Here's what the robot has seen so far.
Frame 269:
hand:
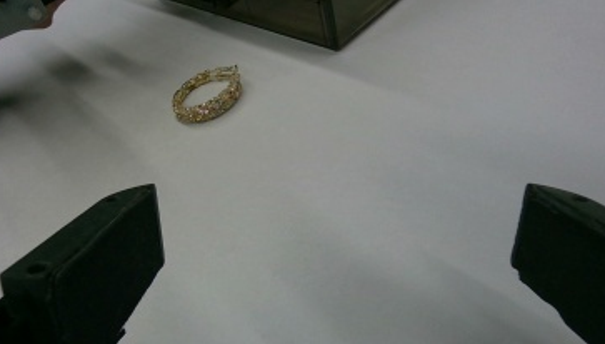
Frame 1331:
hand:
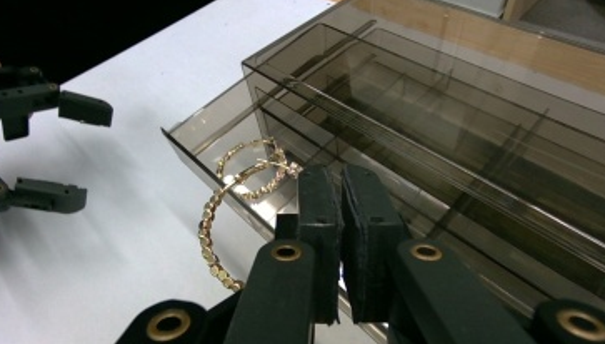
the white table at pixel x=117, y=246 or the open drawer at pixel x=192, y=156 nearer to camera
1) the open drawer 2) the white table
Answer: 1
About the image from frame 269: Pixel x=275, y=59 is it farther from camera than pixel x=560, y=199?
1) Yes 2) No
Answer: 1
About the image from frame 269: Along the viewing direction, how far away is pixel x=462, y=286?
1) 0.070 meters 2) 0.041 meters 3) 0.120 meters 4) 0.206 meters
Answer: 3
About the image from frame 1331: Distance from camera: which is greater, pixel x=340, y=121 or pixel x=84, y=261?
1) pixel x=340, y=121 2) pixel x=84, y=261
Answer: 2
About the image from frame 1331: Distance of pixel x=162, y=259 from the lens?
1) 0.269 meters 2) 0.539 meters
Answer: 1
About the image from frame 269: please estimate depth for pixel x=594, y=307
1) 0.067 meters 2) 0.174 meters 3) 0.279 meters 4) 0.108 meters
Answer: 1
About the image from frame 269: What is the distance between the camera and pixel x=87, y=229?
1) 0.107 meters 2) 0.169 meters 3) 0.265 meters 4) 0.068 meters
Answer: 4
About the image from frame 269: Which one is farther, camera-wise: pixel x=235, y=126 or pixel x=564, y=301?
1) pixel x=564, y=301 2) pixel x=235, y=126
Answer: 2
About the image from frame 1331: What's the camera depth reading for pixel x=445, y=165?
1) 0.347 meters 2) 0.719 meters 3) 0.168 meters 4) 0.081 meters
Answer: 3
